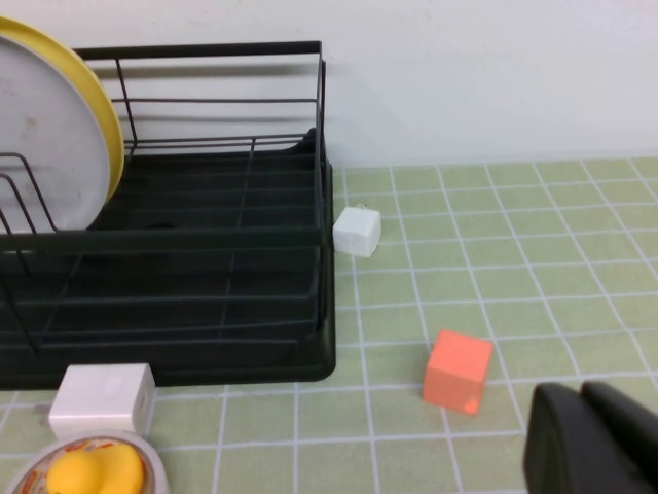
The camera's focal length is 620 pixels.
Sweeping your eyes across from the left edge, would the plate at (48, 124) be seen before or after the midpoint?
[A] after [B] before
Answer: [B] before
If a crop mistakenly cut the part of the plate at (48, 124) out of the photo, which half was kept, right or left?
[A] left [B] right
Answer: [B] right
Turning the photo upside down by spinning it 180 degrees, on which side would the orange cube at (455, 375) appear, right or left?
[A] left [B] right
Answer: [A] left
